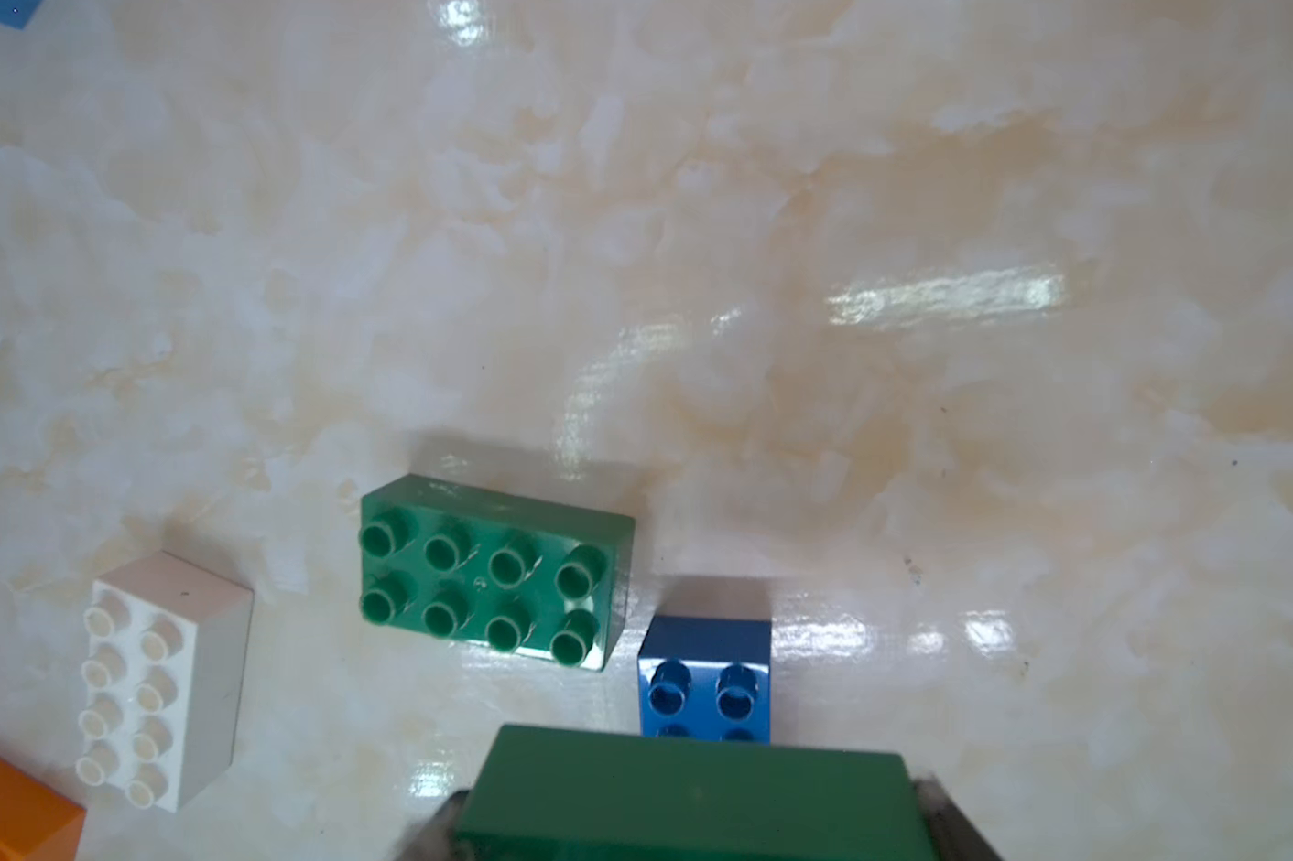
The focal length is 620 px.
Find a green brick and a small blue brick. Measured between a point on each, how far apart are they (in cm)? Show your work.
Green brick: pixel (501, 571), depth ≈ 14.4 cm
Small blue brick: pixel (702, 659), depth ≈ 14.6 cm
Difference in the image plane ≈ 5.1 cm
Depth difference = 14.6 − 14.4 = 0.2 cm
Distance = √(difference in the image plane² + depth difference²) = √(5.1² + 0.2²) = 5.1 cm
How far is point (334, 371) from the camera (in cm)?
16.2
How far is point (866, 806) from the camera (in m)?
0.085
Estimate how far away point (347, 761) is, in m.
0.193
